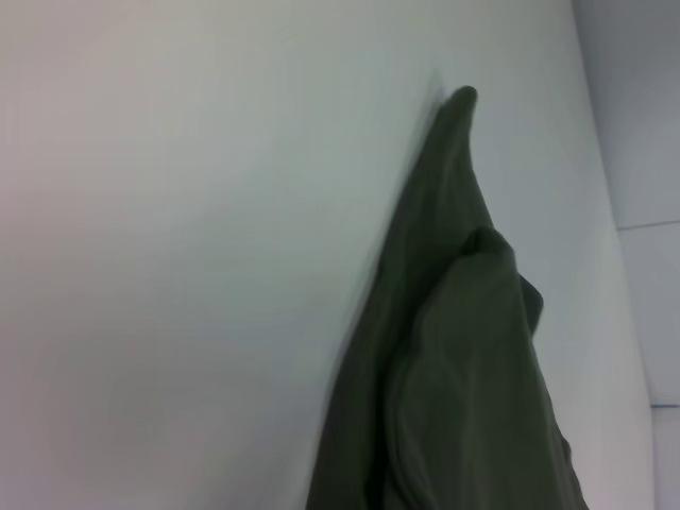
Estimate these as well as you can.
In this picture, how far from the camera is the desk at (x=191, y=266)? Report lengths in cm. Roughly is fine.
13

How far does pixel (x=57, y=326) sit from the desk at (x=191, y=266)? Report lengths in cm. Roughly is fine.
3

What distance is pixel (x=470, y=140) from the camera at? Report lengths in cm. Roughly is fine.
32

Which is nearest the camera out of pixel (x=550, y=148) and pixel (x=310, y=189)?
pixel (x=310, y=189)

